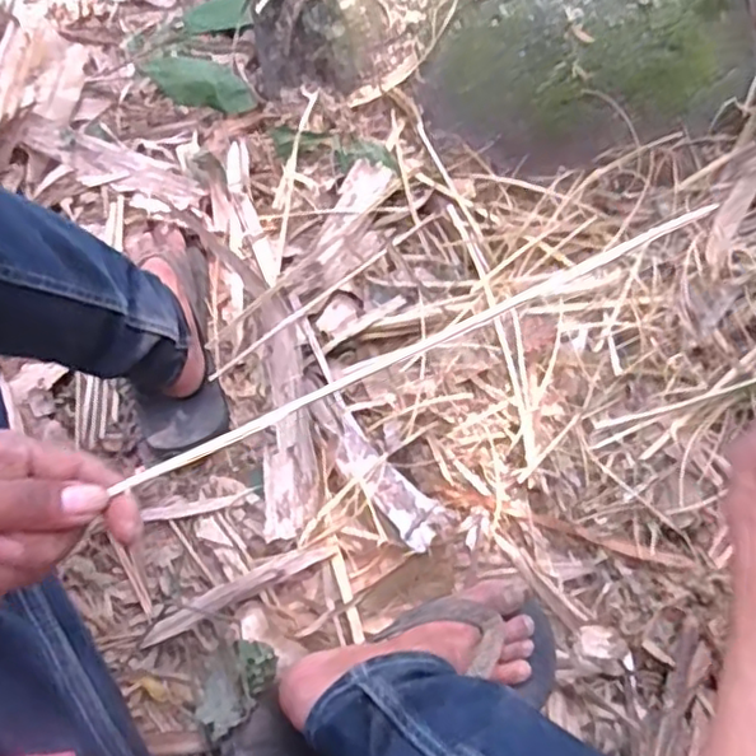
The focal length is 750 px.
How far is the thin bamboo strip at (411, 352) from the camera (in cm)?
33.4
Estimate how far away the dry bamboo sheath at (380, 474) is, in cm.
64.9
